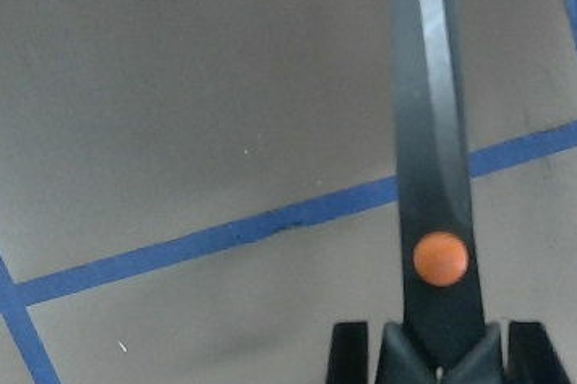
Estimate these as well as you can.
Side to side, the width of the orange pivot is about 11 mm.
